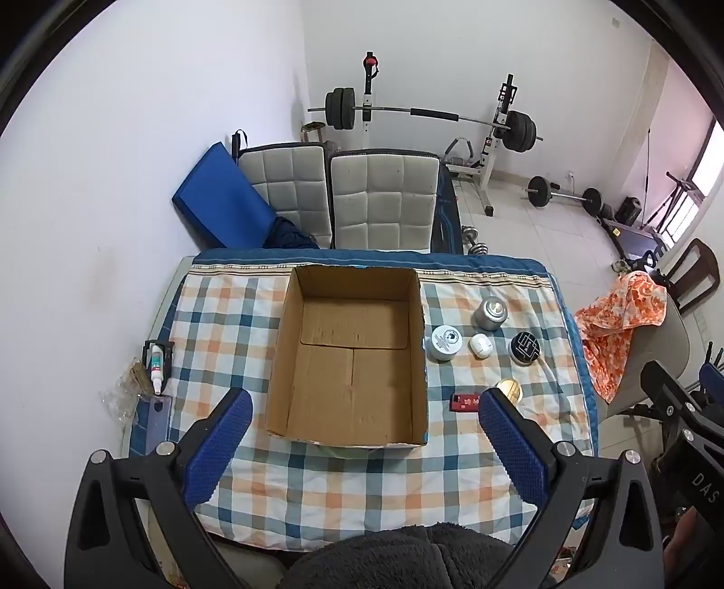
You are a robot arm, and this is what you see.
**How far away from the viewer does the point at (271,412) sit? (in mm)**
416

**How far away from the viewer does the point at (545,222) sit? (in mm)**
1968

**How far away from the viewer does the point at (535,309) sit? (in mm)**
611

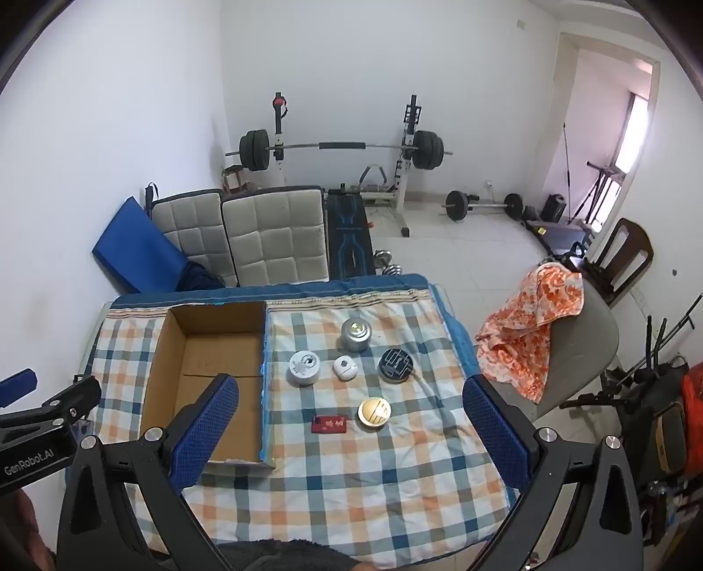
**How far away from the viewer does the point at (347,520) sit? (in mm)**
371

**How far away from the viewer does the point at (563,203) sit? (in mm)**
2337

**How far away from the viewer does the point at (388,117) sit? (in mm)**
1853

